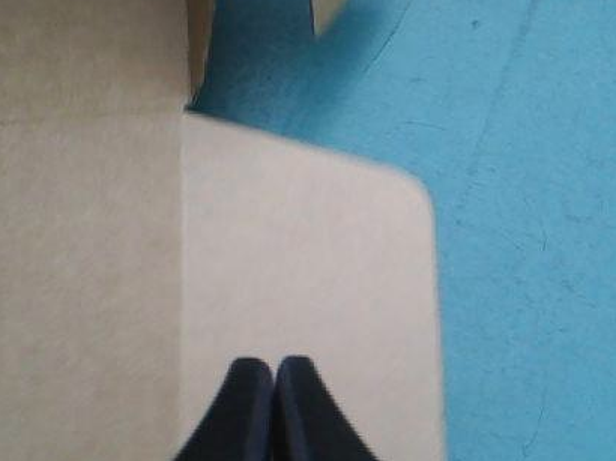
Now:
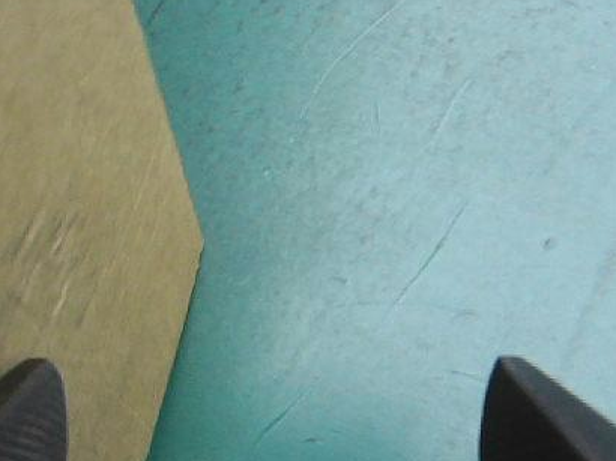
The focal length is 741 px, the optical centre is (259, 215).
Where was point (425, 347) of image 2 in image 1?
[387, 106]
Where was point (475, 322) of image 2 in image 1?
[423, 85]
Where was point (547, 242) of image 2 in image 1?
[474, 23]
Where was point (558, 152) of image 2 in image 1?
out of view
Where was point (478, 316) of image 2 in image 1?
[425, 80]
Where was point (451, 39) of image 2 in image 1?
out of view
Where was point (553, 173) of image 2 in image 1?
out of view
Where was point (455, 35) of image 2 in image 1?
out of view
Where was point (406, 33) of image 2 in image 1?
out of view
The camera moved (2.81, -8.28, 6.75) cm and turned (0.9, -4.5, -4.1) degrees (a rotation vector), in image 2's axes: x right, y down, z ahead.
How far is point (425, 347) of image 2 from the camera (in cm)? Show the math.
Match in image 1: (387, 106)
Lens distortion: small
With the camera's turn undone = (387, 106) rotated by (-0.9, 4.5, 4.1) degrees = (455, 128)
Disparity in y = 128 - 347 = -219 px
Pixels from centre = 128 - 215 = -87 px
Depth = (focal length * move down - pixels from centre * move ahead) / disparity = (741 * (-8.28) - (-87) * 6.75) / (-219) = (-6135.48 - (-587.25)) / (-219) = -5548.23 / (-219) = 25.3 cm
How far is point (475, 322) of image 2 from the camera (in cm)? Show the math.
Match in image 1: (423, 85)
Lens distortion: small
With the camera's turn undone = (423, 85) rotated by (-0.9, 4.5, 4.1) degrees = (493, 109)
Disparity in y = 109 - 322 = -213 px
Pixels from centre = 109 - 215 = -106 px
Depth = (focal length * move down - pixels from centre * move ahead) / disparity = (741 * (-8.28) - (-106) * 6.75) / (-213) = (-6135.48 - (-715.5)) / (-213) = -5419.98 / (-213) = 25.4 cm
